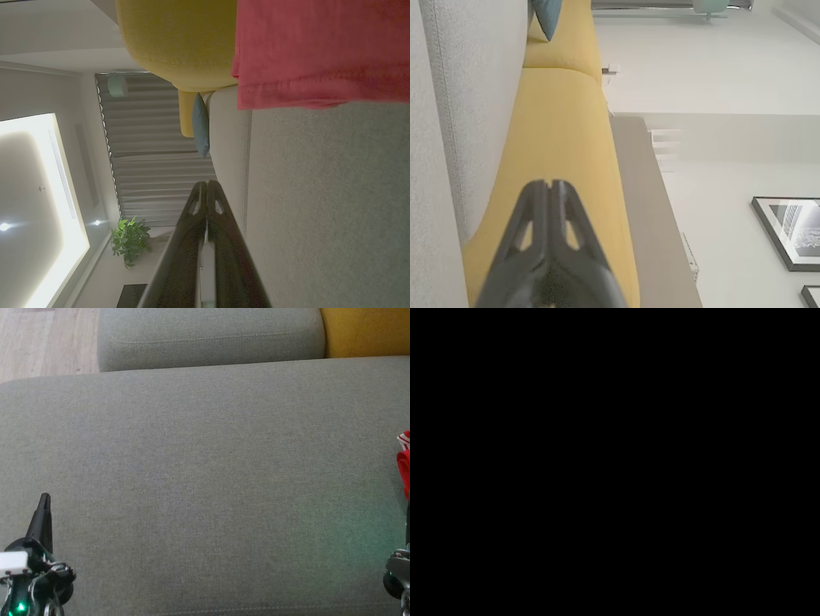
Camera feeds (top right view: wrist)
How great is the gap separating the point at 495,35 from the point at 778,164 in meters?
1.909

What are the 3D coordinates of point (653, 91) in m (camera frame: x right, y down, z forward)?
(0.200, -0.332, 2.363)

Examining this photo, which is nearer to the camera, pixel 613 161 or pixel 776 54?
pixel 613 161

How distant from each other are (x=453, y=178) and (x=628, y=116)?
1.480 meters

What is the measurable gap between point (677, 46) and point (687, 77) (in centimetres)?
54.0

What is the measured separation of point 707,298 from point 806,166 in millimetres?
1129

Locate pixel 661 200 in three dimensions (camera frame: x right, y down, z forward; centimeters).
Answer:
(15.7, 16.4, 156.9)

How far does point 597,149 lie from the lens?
1.255 m

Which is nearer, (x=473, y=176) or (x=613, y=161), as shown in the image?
(x=473, y=176)

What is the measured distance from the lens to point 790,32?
3.439 m

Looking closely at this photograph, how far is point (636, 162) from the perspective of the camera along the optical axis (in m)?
1.769

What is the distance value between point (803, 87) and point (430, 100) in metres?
2.454

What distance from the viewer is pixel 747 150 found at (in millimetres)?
2310

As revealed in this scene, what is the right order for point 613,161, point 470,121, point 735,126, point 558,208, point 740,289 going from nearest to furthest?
1. point 558,208
2. point 470,121
3. point 613,161
4. point 740,289
5. point 735,126

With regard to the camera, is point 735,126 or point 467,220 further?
point 735,126

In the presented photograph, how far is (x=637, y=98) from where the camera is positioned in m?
2.272

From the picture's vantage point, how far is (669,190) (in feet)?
6.816

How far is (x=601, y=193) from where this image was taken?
1.075m

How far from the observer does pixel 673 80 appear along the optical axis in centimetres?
248.5

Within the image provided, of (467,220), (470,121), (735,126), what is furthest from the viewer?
(735,126)

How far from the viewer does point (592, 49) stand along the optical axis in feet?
6.543

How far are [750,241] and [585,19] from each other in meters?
1.383

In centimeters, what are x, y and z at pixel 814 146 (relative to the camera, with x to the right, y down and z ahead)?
(98.0, -3.7, 233.1)
